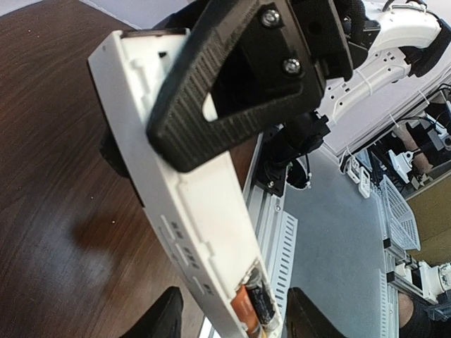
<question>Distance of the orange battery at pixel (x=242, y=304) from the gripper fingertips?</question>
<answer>0.4 inches</answer>
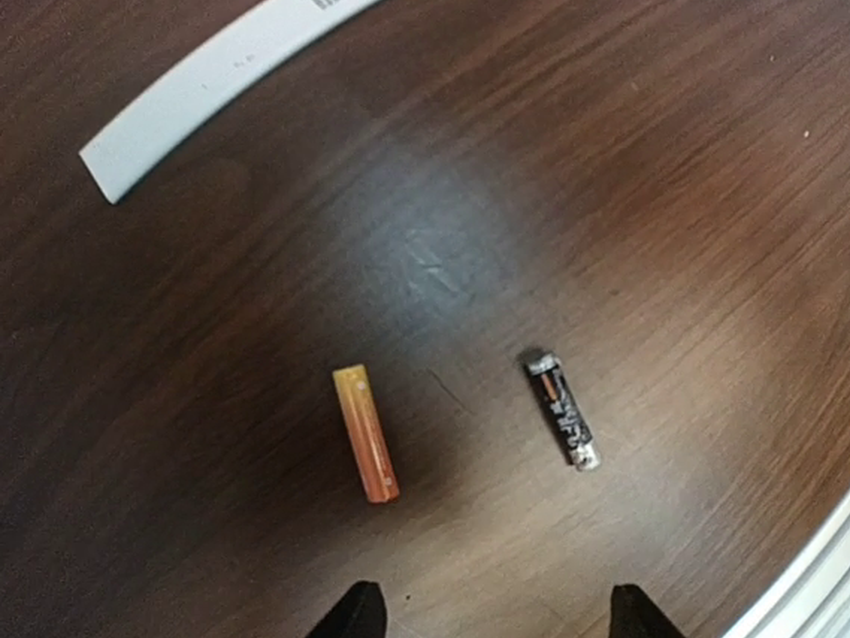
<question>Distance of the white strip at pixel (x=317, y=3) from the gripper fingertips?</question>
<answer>8.0 inches</answer>
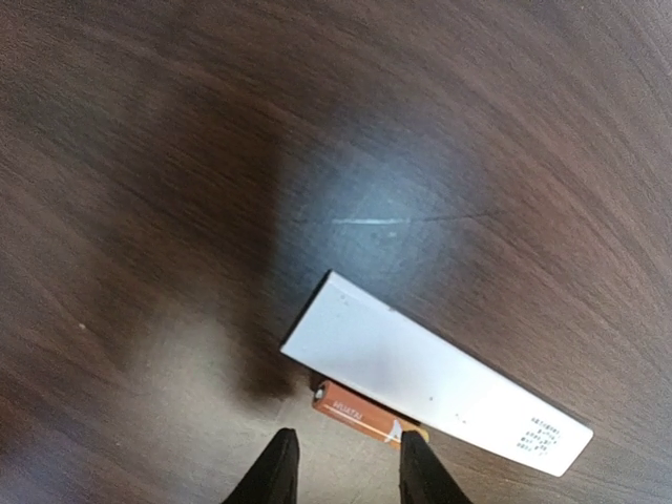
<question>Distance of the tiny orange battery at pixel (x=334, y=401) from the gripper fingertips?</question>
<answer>0.6 inches</answer>
